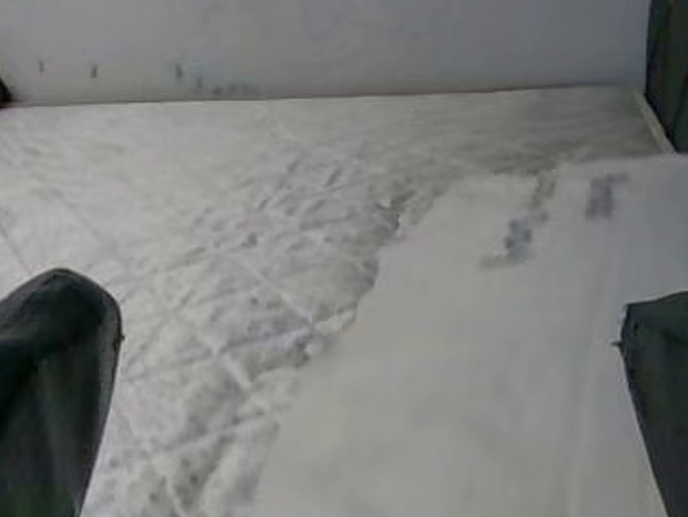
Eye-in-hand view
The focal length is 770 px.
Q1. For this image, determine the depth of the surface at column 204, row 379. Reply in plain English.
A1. Around 24.0 inches.

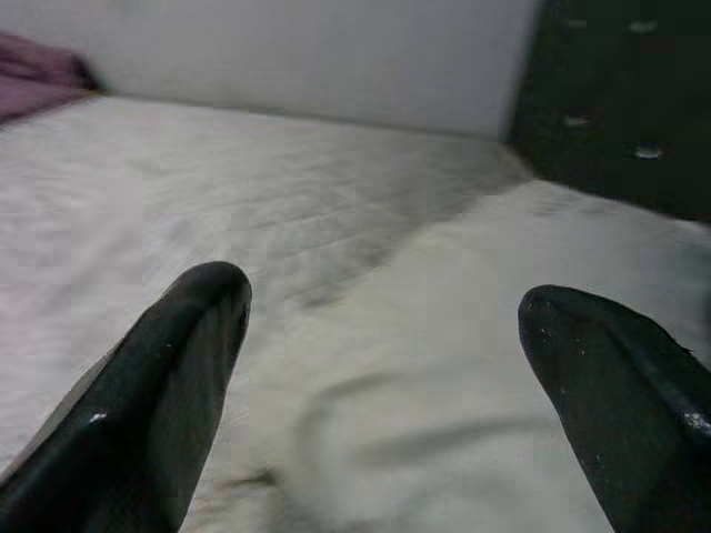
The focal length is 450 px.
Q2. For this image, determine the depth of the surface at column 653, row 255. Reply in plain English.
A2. Around 16.6 inches.

